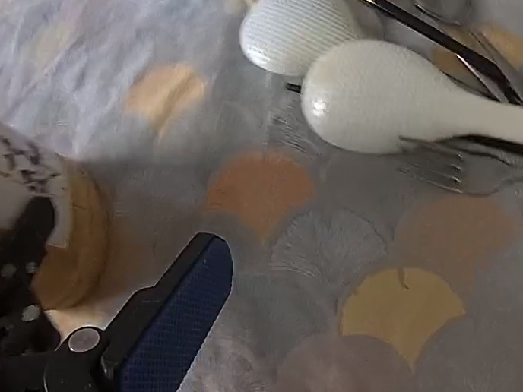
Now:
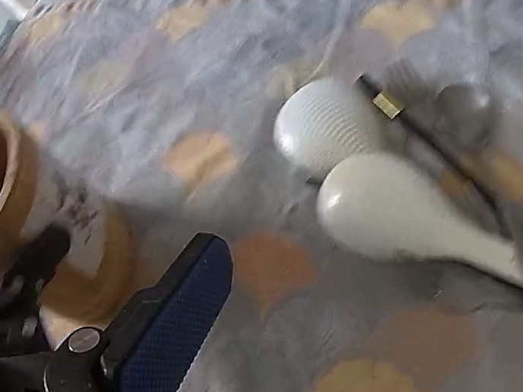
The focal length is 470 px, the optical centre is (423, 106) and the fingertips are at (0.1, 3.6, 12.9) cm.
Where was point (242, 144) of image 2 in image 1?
[208, 67]
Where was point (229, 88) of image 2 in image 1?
[183, 16]
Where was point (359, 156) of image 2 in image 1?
[339, 48]
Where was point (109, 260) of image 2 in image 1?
[80, 225]
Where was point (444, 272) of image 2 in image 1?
[457, 152]
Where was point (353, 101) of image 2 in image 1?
out of view
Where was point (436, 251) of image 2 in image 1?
[445, 132]
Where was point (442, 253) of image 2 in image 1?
[452, 132]
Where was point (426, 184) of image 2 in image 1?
[418, 62]
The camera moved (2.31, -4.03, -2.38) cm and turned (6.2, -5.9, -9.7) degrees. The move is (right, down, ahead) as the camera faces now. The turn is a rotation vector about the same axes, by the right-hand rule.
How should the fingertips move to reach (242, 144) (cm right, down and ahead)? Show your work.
In image 1: (208, 67)
Lens distortion: too large to triangulate
Depth by eye: about 30.7 cm
Right of the camera: about -12.5 cm
Down from the camera: about 2.7 cm
Offset = (right, down, depth) - fingertips = (-12.5, 2.7, 30.7) - (0.1, 3.6, 12.9) = (-12.6, -0.9, 17.8) cm
Between the fingers? no
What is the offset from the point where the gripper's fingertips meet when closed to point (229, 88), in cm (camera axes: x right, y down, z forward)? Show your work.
In image 1: (183, 16)
Lens distortion: too large to triangulate
Depth by eye: about 33.3 cm
Right of the camera: about -14.6 cm
Down from the camera: about -1.3 cm
Offset = (right, down, depth) - fingertips = (-14.6, -1.3, 33.3) - (0.1, 3.6, 12.9) = (-14.7, -4.9, 20.4) cm
Between the fingers? no
